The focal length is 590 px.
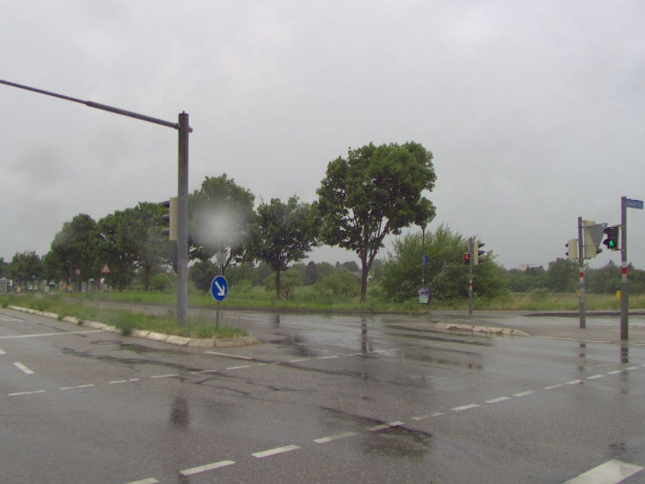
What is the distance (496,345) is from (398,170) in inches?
816

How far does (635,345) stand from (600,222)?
6450mm

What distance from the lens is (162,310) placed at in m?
16.0

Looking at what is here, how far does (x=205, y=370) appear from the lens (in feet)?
30.5

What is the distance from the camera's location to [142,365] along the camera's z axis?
955 cm

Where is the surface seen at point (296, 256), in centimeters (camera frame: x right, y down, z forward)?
(-196, 97, 4278)

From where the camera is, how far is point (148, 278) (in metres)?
61.9

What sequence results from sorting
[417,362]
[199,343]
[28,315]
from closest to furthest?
1. [417,362]
2. [199,343]
3. [28,315]

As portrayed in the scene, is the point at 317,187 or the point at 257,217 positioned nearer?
the point at 317,187

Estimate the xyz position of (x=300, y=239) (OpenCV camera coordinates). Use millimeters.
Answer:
(-1589, -186, 40894)

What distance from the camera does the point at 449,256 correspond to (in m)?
40.7

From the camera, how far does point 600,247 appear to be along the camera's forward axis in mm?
19606

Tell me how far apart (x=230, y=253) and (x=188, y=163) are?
32.7 m

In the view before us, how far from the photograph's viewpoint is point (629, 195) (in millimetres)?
15618

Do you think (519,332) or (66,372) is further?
(519,332)

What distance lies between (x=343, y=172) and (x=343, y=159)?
2.31 feet

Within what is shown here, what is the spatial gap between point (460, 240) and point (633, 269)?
1028 inches

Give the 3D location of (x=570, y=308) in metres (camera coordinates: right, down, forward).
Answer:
(12.20, 3.22, 31.14)

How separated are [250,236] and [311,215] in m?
4.43

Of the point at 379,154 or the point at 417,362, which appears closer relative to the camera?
the point at 417,362

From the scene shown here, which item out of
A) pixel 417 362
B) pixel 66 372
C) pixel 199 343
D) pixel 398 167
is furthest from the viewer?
pixel 398 167

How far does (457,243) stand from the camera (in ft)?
133

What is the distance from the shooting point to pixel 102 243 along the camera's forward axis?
65.0 metres
